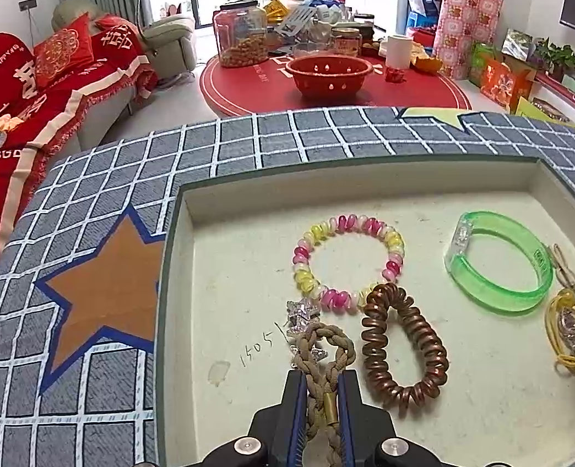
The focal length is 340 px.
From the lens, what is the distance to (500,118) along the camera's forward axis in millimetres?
359

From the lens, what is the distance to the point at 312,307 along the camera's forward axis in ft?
0.557

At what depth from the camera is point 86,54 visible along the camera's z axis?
57.36 inches

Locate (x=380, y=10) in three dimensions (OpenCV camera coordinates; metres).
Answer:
(0.943, -2.597, 3.163)

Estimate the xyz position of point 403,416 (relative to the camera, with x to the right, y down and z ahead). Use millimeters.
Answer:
(51, 80, 128)

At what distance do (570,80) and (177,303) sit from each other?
2.391m

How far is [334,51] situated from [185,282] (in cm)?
96.7

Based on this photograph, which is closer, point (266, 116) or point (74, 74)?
point (266, 116)

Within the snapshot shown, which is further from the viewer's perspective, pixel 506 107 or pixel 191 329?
pixel 506 107

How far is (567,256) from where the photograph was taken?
0.190 metres

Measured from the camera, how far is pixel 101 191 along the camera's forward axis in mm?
295

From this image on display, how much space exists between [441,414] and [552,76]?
247.2cm

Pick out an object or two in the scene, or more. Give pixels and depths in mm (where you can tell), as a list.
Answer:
- rope bracelet [322,358]
- tray [429,176]: 231 mm

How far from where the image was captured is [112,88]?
139.2 centimetres

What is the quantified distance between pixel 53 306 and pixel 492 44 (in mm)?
2772

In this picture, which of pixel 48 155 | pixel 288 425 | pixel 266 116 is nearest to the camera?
pixel 288 425

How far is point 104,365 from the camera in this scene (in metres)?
0.163

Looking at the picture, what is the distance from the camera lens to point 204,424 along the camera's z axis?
0.444 feet
